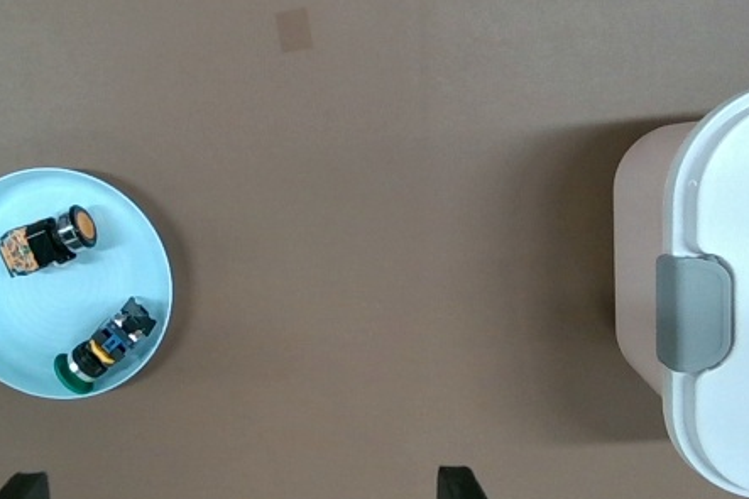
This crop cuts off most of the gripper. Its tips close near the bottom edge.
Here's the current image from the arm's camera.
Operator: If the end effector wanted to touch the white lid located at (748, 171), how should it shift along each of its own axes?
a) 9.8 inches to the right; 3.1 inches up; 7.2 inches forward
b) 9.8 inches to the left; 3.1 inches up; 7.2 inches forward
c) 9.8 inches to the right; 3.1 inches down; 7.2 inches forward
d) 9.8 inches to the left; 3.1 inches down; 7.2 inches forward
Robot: a)
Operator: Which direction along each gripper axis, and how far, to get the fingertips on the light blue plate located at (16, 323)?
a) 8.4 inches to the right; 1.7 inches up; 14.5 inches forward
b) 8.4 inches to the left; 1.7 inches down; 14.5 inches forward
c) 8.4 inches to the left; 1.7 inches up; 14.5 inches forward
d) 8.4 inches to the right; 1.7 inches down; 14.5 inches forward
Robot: b)
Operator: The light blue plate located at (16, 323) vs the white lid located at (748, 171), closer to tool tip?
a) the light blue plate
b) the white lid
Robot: b)
